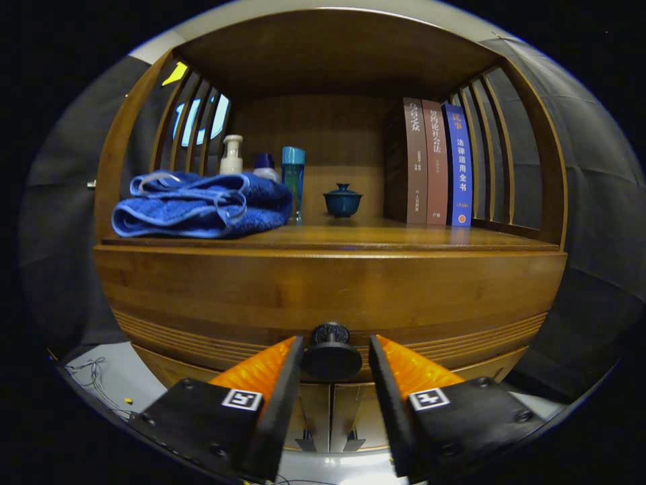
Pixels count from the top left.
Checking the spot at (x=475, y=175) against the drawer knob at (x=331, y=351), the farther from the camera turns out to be the spot at (x=475, y=175).
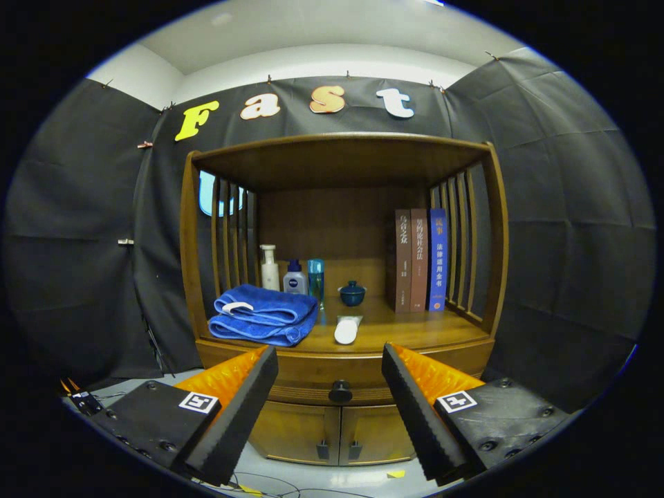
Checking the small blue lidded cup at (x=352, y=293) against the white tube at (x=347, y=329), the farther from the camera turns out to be the small blue lidded cup.
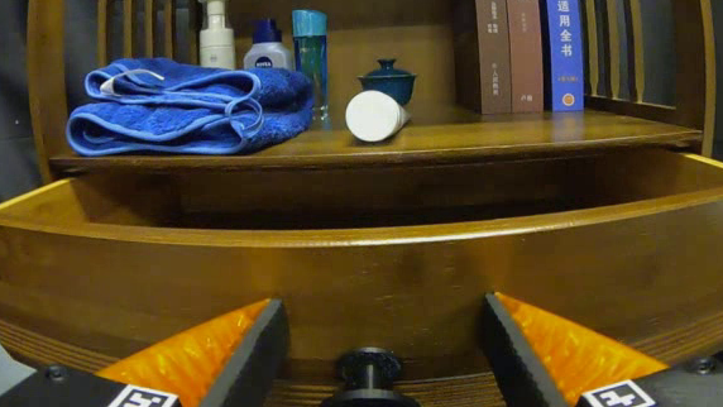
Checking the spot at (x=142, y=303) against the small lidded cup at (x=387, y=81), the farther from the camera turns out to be the small lidded cup at (x=387, y=81).
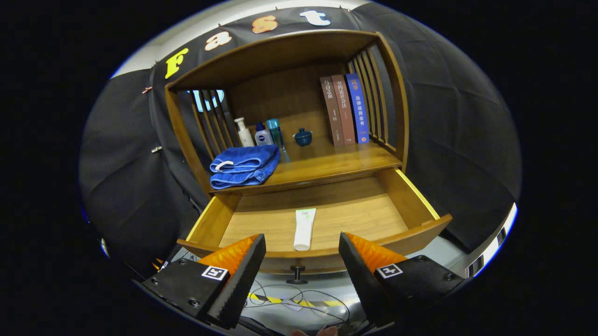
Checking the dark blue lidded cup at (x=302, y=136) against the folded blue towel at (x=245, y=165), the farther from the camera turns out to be the dark blue lidded cup.
